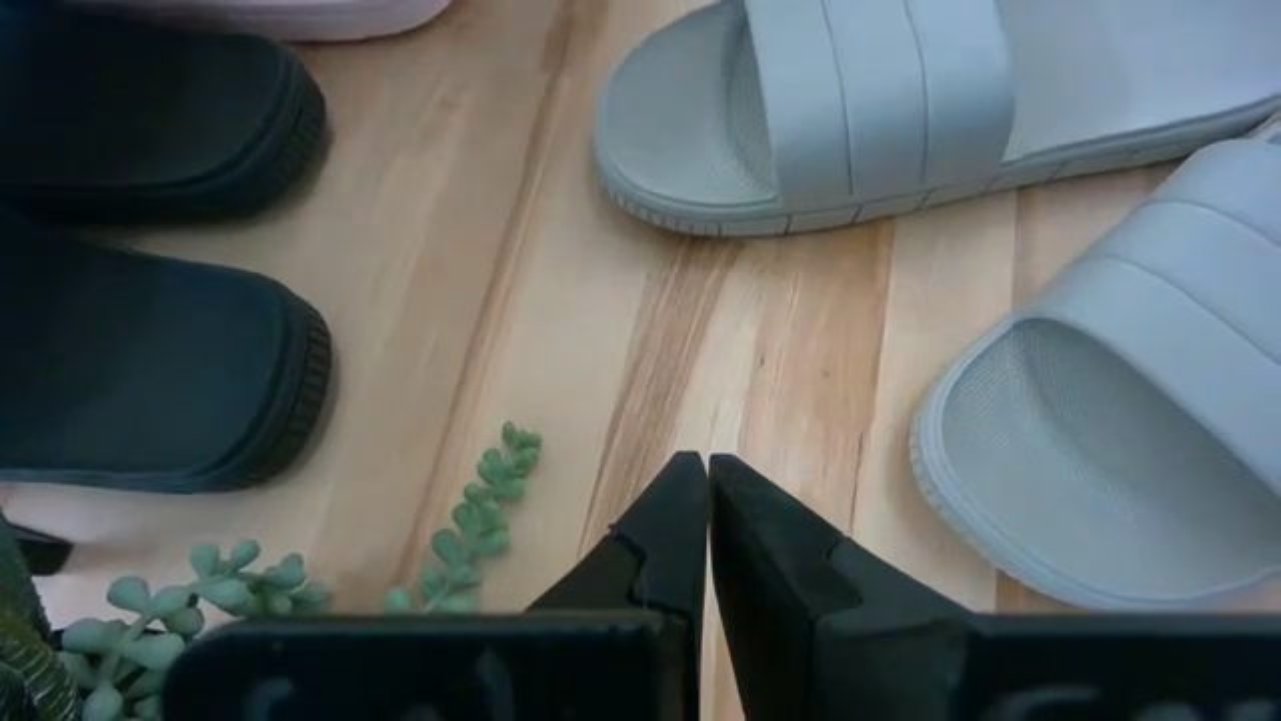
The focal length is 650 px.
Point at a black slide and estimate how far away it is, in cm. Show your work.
Pixel: (167, 353)
Edges: (149, 489), (167, 259)
Size in pixels = sqrt((167 - 149)^2 + (489 - 259)^2) = 231 px
Actual size: about 7.9 cm
Distance = focal length * actual size / size in pixels = 650 * 7.9 / 231 = 22.2 cm
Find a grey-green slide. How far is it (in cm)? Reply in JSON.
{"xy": [803, 113], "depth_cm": 21.2}
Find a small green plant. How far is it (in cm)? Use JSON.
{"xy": [473, 541], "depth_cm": 21.9}
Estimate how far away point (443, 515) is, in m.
0.22
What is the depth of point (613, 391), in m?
0.24
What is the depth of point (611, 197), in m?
0.24
